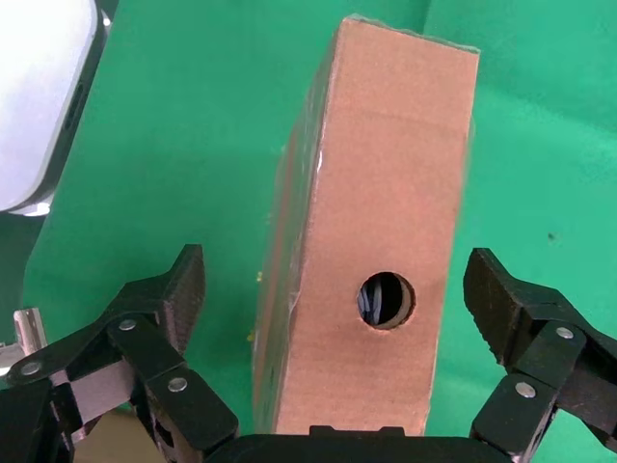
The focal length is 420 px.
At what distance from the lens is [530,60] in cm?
39.9

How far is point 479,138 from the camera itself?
1.297ft

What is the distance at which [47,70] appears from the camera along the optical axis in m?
0.402

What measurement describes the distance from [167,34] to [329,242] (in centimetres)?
32.6

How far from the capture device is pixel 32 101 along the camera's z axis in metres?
0.401

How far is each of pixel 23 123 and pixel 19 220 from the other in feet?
0.311

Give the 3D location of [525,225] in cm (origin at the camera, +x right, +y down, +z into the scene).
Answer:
(20.6, -0.6, 39.5)

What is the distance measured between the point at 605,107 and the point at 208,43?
0.380 meters

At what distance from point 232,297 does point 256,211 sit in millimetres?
79

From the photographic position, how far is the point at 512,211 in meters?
0.395

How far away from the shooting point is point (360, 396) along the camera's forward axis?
13.2cm

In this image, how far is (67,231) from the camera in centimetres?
36.8

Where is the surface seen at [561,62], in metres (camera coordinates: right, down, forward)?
(0.243, -0.163, 0.401)

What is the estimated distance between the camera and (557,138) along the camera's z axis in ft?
1.305

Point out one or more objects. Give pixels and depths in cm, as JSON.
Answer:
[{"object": "cardboard box", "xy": [372, 231], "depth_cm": 14.2}]
